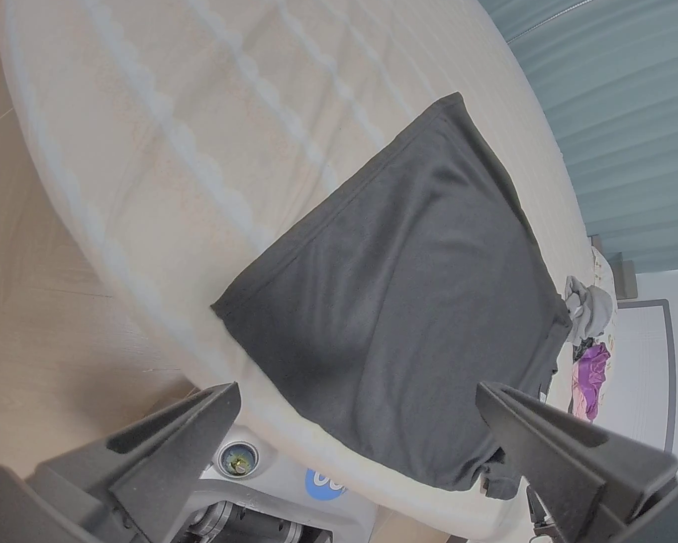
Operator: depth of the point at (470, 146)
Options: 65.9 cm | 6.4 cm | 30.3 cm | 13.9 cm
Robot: 30.3 cm
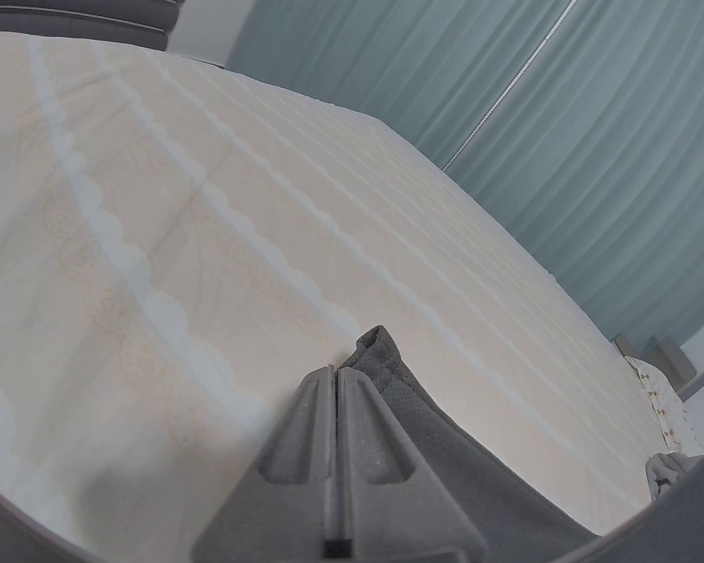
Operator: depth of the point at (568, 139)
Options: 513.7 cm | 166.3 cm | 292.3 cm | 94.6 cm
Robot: 94.6 cm
